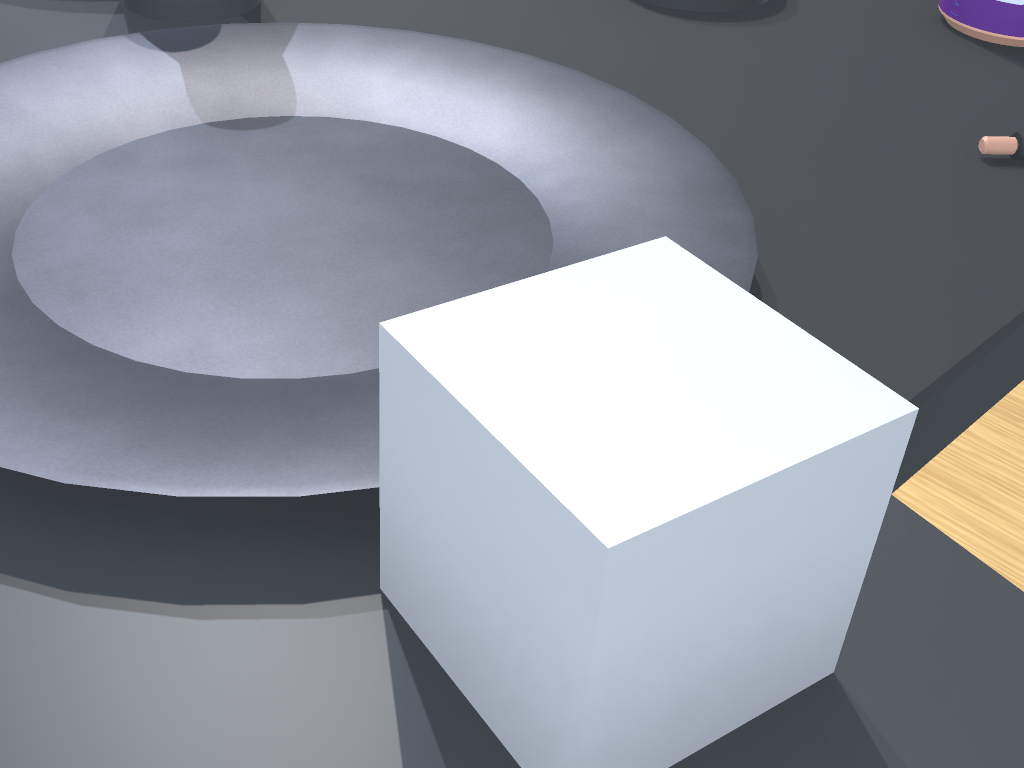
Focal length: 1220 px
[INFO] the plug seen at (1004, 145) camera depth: 379mm.
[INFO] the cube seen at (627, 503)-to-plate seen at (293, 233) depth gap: 156mm.
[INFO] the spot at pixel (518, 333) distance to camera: 184mm.
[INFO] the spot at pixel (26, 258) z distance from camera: 293mm.
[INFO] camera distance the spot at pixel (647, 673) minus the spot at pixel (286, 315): -109mm.
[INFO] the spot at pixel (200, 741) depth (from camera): 189mm.
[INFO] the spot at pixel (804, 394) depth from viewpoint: 176mm.
